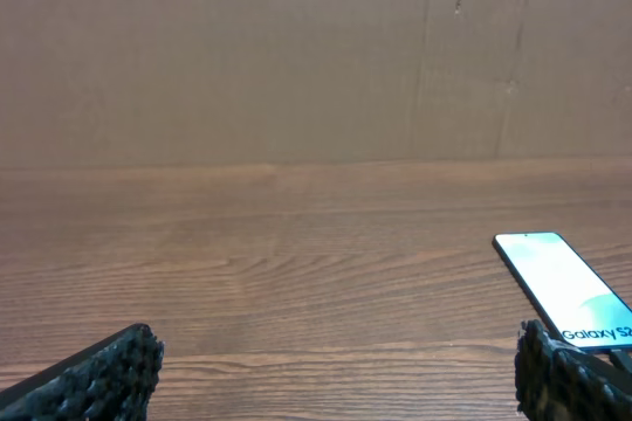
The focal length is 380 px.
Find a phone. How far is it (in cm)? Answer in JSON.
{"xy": [584, 311], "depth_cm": 32.3}
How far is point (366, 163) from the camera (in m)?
0.618
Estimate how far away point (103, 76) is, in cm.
54.3
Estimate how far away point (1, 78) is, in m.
0.537
